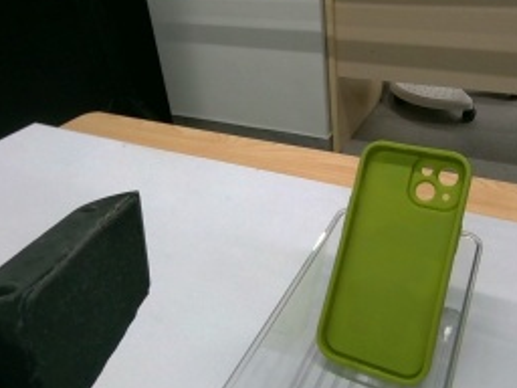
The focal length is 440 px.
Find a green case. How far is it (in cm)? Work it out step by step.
Location: (380, 316)
Edge pixels: (368, 373), (419, 149)
Size in pixels = √((419 − 368)² + (373 − 149)²) = 230 px
Real size ≈ 15.1 cm
Distance = focal length × real size ÷ size in pixels = 440 × 15.1 ÷ 230 = 28.9 cm
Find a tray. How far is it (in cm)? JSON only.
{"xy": [285, 386], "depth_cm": 28.2}
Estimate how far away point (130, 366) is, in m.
0.30
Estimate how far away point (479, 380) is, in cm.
27.5
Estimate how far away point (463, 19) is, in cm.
129.1
